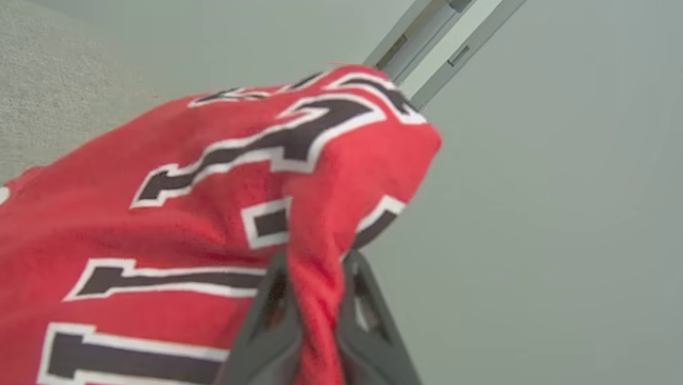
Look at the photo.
How far away does the surface at [83, 42] sit from the point where this was shot?
=> 38.5 centimetres
Give me the range from the camera to the surface at [584, 39].
=> 67.6 centimetres
what depth is the surface at [482, 251] at
=> 69.4 centimetres
Estimate the camera's range to the surface at [577, 255].
=> 60.1 centimetres
How far back from the lens is the surface at [467, 339]?
=> 66.9 centimetres
The surface at [5, 105] and the surface at [642, 209]: which is further from the camera?
=> the surface at [642, 209]
